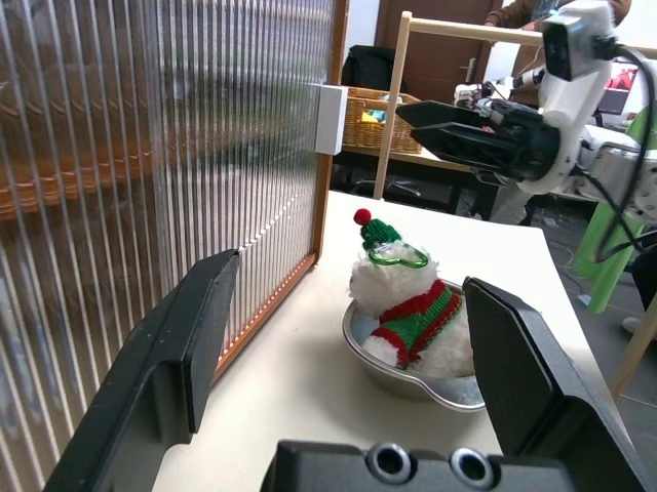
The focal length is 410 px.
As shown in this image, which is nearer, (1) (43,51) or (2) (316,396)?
(1) (43,51)

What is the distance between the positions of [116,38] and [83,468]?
0.459 ft

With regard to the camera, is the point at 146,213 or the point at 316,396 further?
the point at 316,396

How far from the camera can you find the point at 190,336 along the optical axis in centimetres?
7.0

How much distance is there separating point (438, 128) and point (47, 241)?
0.264m

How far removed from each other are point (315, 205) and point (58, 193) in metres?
0.291

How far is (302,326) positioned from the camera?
1.187 feet

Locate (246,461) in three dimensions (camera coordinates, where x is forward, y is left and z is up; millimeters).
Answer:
(242, 49, -130)

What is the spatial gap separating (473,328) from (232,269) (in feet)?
0.208

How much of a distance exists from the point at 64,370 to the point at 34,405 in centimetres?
1.4

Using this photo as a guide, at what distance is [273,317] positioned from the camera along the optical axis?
1.209 feet

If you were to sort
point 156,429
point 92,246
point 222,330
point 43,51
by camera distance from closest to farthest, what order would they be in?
point 156,429 < point 222,330 < point 43,51 < point 92,246

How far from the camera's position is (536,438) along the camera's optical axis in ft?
0.242

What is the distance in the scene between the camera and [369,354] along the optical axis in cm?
28.1

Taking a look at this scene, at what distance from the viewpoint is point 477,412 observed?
0.299 metres

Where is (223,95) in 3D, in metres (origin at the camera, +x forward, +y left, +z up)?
(0.209, 0.054, 0.079)

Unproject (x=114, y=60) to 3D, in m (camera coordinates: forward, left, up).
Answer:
(0.141, 0.075, 0.066)

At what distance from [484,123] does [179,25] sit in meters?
0.242

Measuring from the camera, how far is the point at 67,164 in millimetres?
133

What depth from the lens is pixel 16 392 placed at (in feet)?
0.451

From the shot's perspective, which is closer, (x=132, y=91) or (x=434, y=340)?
(x=132, y=91)

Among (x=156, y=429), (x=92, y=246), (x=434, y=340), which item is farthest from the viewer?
(x=434, y=340)

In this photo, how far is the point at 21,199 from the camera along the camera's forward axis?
122mm
